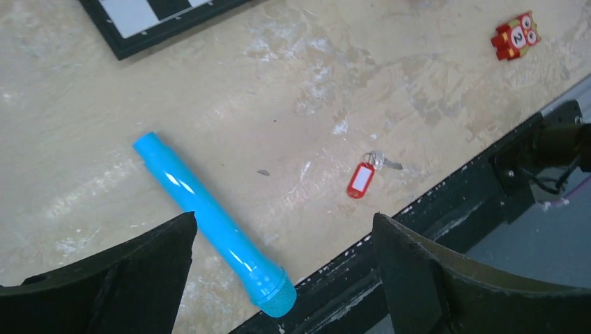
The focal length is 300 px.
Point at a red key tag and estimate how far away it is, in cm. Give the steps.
Position in the image: (362, 177)
Endpoints: (352, 197), (369, 163)
Span in pixels = sqrt((369 - 352)^2 + (197 - 163)^2) = 38 px
Real span ≈ 4.9 cm
Depth = focal length * real span / span in pixels = 300 * 4.9 / 38 = 38.7 cm
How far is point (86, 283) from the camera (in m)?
0.070
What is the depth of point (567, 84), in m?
0.496
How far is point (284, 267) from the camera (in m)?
0.363
